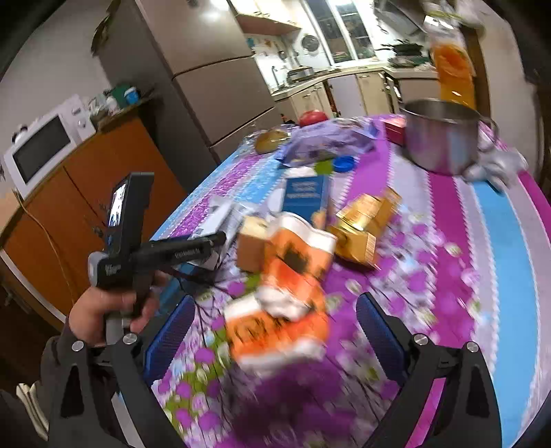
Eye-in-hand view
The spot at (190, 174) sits 98.3 cm from the camera.
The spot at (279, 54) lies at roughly 218.1 cm from the camera.
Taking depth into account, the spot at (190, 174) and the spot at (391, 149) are 93.4 cm apart.
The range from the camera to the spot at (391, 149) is 32.9 cm.
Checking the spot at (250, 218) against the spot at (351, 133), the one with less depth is the spot at (250, 218).
